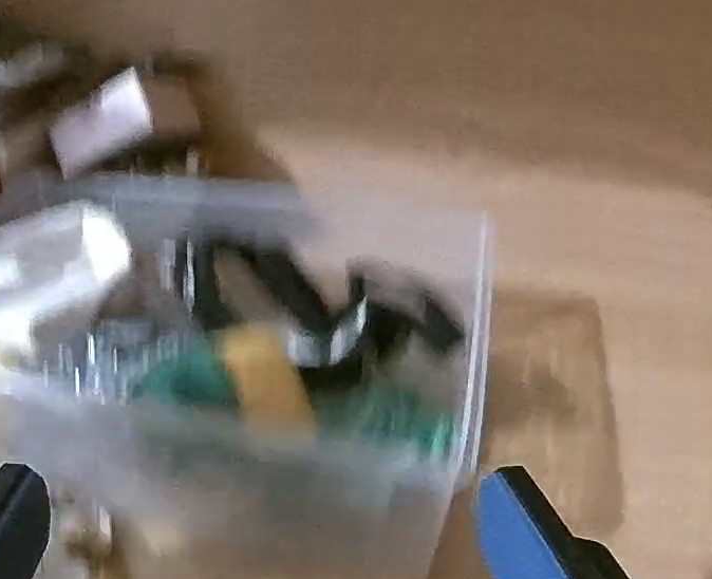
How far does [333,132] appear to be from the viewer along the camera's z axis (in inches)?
16.37

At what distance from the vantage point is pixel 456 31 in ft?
1.195

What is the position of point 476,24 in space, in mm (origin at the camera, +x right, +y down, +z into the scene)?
(75, -155, 359)

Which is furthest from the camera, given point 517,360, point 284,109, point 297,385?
point 284,109

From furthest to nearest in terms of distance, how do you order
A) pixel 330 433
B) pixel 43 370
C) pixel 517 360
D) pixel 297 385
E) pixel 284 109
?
pixel 284 109 > pixel 517 360 > pixel 43 370 > pixel 330 433 > pixel 297 385

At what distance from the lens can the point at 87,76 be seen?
1.159ft

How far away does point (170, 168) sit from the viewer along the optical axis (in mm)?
384

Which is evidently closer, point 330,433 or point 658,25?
point 330,433

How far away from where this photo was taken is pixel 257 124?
422 mm

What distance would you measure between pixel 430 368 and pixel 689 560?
138 mm

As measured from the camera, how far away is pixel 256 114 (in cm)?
41.9

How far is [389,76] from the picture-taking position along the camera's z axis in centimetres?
38.9

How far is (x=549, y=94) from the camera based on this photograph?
0.372 m

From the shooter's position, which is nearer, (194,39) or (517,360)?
(517,360)

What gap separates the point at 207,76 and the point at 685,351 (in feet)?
1.121

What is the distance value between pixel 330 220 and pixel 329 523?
15.9 centimetres

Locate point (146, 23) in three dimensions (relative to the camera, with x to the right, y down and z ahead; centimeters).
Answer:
(-13.6, -18.1, 39.6)

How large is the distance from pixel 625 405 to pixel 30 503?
282 millimetres

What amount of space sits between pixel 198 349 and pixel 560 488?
16.2cm

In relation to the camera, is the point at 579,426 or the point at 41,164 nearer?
the point at 579,426

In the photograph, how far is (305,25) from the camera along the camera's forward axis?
38.0 cm

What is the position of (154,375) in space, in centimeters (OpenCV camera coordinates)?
(-7.0, 3.0, 21.8)
